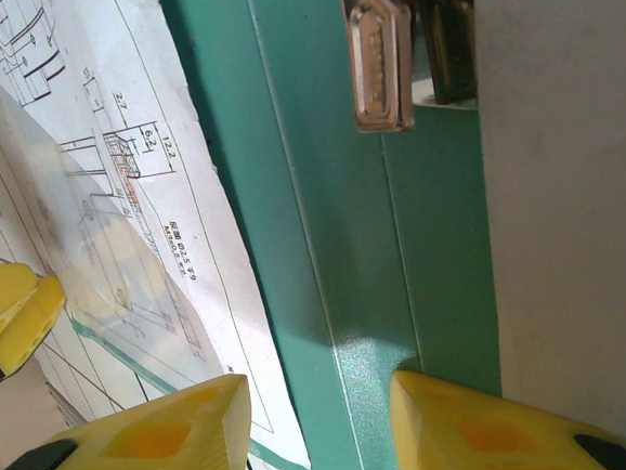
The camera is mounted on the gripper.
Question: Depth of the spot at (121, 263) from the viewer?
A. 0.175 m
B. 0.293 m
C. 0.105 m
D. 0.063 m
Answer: A.

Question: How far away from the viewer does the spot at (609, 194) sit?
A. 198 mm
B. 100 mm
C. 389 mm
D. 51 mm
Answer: D.

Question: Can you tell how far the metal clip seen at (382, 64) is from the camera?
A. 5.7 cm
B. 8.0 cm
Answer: A.

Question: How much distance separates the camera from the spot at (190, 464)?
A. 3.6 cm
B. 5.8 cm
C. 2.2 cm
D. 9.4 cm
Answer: B.

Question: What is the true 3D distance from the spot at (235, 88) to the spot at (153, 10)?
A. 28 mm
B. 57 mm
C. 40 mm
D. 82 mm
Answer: A.

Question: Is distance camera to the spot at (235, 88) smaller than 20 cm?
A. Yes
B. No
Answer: A.

